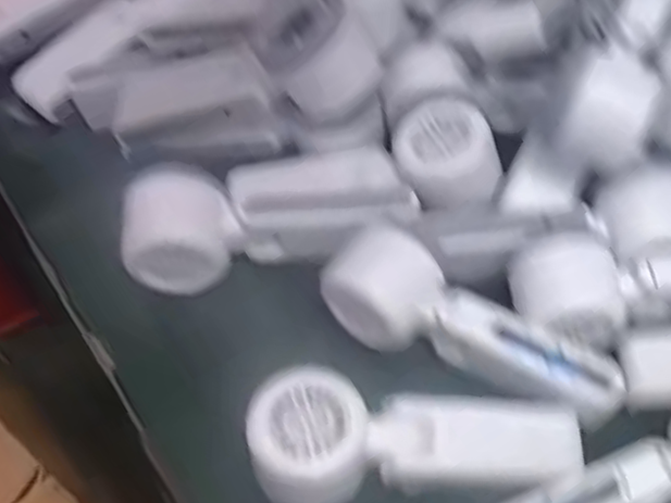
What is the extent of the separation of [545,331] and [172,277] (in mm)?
218

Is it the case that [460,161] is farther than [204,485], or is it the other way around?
[204,485]

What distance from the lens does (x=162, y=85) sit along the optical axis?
51.3 centimetres

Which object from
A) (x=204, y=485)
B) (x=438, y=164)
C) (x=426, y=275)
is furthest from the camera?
(x=204, y=485)

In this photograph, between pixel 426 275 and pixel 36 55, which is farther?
pixel 36 55

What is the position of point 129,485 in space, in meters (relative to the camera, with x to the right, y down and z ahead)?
(-0.299, 0.346, 1.162)

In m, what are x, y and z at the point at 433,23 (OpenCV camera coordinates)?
(0.065, -0.146, 0.523)

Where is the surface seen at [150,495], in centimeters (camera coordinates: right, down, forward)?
(-27.5, 37.0, 118.3)

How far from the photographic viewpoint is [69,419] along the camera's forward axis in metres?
1.098

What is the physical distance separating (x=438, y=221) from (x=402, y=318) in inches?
2.61

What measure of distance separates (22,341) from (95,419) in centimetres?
14.7

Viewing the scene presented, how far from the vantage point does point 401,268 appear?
0.422 meters

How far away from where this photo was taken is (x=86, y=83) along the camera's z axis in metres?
0.542

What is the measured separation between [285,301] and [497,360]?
154mm

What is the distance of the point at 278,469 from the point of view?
0.363 metres

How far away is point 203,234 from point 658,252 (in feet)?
0.844

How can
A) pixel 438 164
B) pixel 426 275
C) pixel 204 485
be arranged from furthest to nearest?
pixel 204 485, pixel 438 164, pixel 426 275

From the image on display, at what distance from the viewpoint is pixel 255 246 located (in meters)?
0.469

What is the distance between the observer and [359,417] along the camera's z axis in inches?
14.88

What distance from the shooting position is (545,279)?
40.7 centimetres

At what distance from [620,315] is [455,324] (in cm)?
9.1

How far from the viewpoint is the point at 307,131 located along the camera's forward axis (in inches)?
20.49
